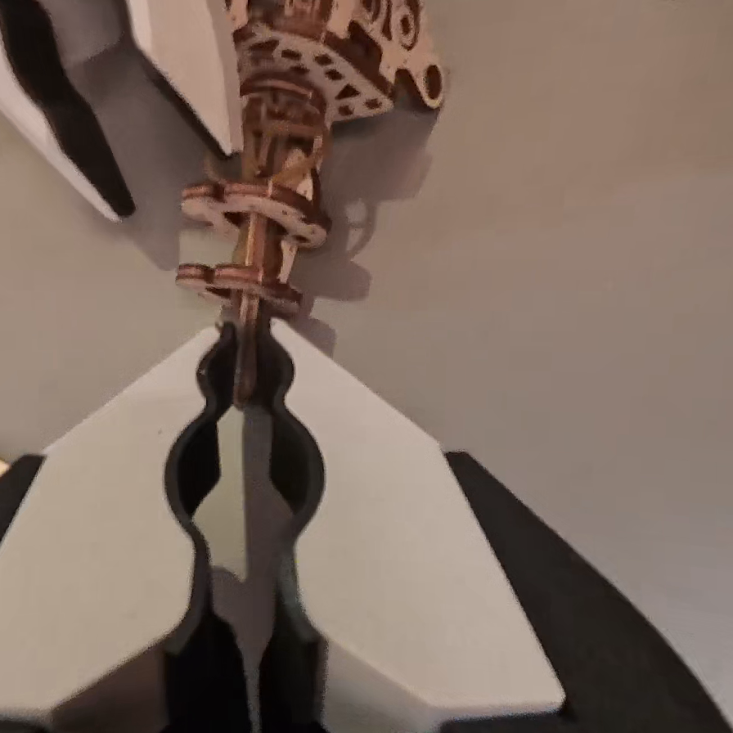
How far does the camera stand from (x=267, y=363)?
0.124 metres

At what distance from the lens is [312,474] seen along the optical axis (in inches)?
3.78

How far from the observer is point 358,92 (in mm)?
155

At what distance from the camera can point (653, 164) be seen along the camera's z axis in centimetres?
16.6

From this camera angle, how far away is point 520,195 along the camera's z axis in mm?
167

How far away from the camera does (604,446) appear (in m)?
0.146

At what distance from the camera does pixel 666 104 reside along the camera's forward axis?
0.560 feet

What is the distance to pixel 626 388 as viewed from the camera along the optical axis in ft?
0.490

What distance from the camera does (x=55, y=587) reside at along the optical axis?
0.069m
